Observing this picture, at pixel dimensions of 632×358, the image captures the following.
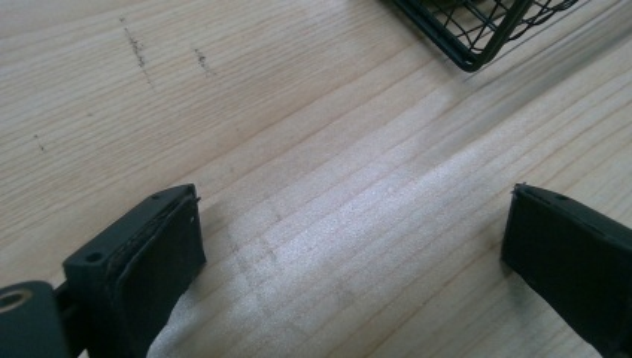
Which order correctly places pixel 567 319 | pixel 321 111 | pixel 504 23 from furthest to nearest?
pixel 321 111 > pixel 504 23 > pixel 567 319

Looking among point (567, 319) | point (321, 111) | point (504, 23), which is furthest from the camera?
point (321, 111)

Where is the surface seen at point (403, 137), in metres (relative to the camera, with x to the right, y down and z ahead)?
(0.030, -0.015, 0.114)

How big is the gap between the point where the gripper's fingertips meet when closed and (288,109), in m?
0.04

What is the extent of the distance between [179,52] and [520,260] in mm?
137

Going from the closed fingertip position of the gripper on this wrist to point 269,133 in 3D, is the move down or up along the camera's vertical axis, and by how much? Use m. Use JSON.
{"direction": "up", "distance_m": 0.024}

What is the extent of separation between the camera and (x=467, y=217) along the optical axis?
0.337ft

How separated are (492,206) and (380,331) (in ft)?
0.17

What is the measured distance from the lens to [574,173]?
0.11 meters

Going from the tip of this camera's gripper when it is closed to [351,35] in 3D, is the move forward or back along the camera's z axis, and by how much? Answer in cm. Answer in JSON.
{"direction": "forward", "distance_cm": 1.8}

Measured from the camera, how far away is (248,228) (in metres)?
0.10

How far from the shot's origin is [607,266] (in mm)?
61

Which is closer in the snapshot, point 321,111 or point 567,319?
point 567,319

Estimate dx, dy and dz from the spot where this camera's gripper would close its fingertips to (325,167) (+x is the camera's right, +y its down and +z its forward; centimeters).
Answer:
(-0.6, -1.1, -0.4)

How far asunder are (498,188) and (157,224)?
0.10m

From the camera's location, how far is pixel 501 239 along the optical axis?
10.0 cm

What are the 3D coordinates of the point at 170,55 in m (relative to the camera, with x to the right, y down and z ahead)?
(-0.058, -0.049, 0.129)

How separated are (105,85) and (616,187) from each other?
0.608 feet

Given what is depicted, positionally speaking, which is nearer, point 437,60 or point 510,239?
point 510,239

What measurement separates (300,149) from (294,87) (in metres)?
0.03

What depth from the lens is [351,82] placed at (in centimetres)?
12.3

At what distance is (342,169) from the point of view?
0.359 feet

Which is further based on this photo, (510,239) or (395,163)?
(395,163)

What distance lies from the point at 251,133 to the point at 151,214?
5.3 cm

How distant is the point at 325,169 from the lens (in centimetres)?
11.0

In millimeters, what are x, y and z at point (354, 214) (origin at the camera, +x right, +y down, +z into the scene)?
(12, 11, 104)

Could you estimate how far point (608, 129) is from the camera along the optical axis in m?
0.11
